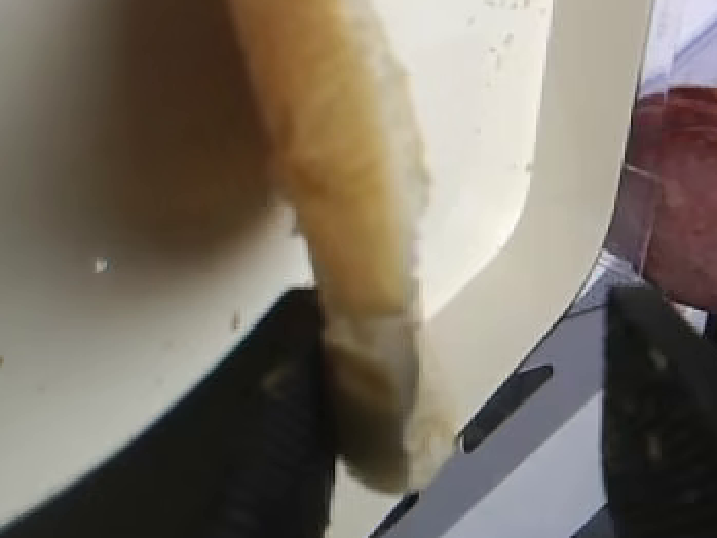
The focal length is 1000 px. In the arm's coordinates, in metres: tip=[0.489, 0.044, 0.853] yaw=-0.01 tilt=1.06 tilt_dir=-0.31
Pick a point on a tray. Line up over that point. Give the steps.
Tray: at (46, 245)
Spot straight below the gripper: (94, 190)
Gap right in the image ≈ -0.009 m
Gap up in the image ≈ -0.004 m
Image right, in the arm's axes = (cos(yaw), sin(yaw)) = (cos(-0.01), sin(-0.01)) = (1.000, -0.010)
Image up, in the arm's axes = (-sin(yaw), cos(yaw)) = (0.010, 1.000)
Move = gap right × image right + gap up × image up = -0.009 × (1.000, -0.010) + (-0.004) × (0.010, 1.000) = (-0.009, -0.004) m
New position = tip + move = (0.489, 0.044) + (-0.009, -0.004) = (0.480, 0.040) m
Distance to move = √((-0.009)² + (-0.004)²) = 0.010 m
Lined up before the move (within 0.02 m)? 0.010 < 0.02, so yes
